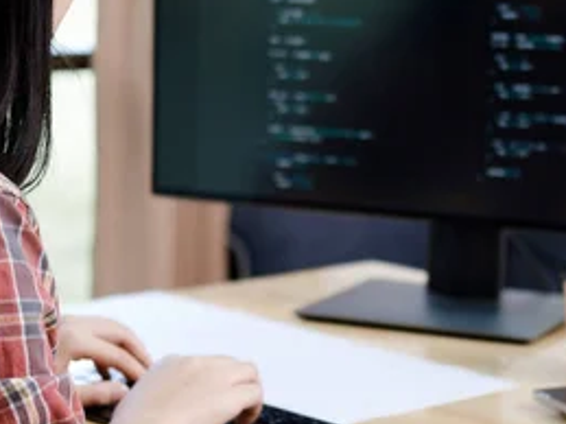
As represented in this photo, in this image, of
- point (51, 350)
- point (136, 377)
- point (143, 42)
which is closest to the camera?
point (51, 350)

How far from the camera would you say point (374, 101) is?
71.6 inches

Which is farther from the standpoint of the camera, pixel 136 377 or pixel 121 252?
pixel 121 252

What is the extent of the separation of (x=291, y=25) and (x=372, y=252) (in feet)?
1.79

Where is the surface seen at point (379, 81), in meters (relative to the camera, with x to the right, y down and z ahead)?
(0.10, -0.14, 1.81)

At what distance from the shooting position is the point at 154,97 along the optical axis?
1915 millimetres

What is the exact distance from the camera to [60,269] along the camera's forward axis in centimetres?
311

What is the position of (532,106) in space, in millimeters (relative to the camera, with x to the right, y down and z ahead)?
(252, -107, 1738)

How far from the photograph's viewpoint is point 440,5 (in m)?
1.77

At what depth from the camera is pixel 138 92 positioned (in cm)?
265

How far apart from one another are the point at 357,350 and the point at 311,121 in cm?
29

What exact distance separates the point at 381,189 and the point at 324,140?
0.08 meters

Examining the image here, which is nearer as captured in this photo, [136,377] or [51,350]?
[51,350]

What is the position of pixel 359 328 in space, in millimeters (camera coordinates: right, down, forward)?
(79, 121, 1787)

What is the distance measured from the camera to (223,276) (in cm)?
273

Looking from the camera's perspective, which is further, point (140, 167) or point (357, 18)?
point (140, 167)

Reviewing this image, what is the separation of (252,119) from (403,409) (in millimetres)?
499

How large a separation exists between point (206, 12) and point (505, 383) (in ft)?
1.85

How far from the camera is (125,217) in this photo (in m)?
2.68

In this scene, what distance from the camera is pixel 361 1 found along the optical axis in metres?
1.80

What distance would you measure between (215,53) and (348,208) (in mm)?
225

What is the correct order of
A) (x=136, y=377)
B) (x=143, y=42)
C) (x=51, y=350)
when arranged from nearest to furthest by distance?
(x=51, y=350) → (x=136, y=377) → (x=143, y=42)

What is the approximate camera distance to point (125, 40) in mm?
2613
